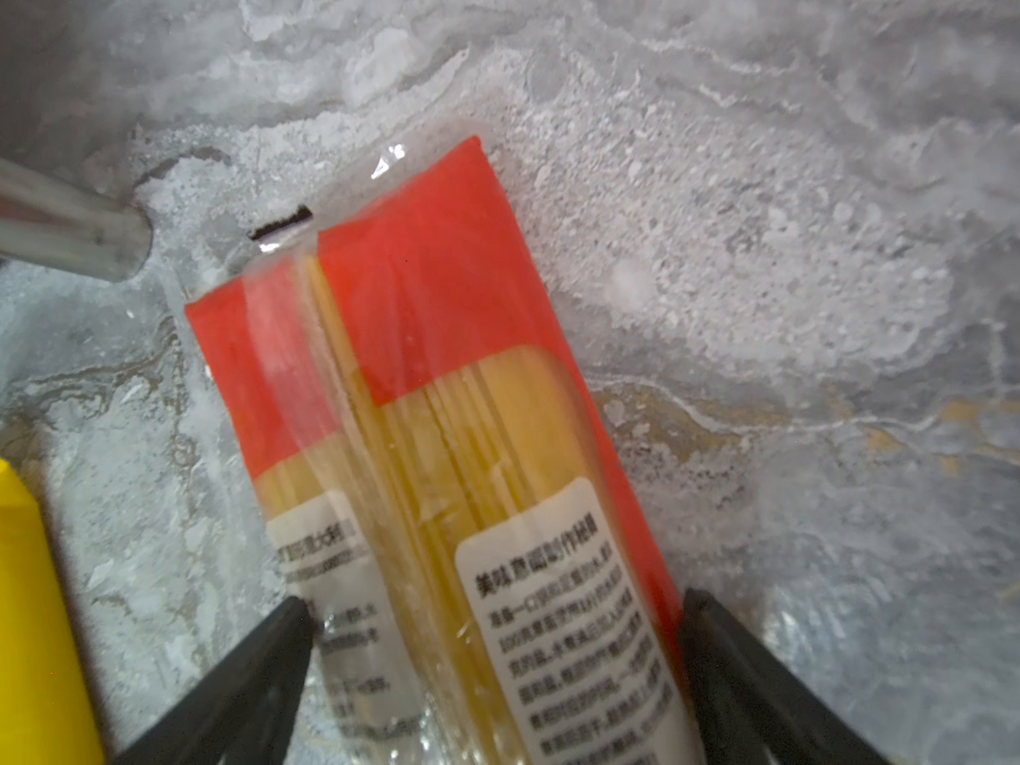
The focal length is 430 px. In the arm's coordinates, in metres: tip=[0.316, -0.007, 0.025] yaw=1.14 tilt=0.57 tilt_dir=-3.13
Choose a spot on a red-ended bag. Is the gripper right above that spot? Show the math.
Red-ended bag: pixel (426, 298)
Where the gripper would land: (516, 587)
Gap right in the image ≈ -0.011 m
Gap up in the image ≈ 0.065 m
Image right, in the arm's axes = (cos(yaw), sin(yaw)) = (cos(1.14), sin(1.14)) = (0.418, 0.909)
Image up, in the arm's axes = (-sin(yaw), cos(yaw)) = (-0.909, 0.418)
Move = gap right · image right + gap up · image up = -0.011 · (0.418, 0.909) + 0.065 · (-0.909, 0.418) = (-0.064, 0.017) m
New position = tip + move = (0.316, -0.007) + (-0.064, 0.017) = (0.252, 0.010) m
Length of the move = √((-0.064)² + 0.017²) = 0.066 m
Lined up (within 0.02 m)? 0.066 ≥ 0.02, so no
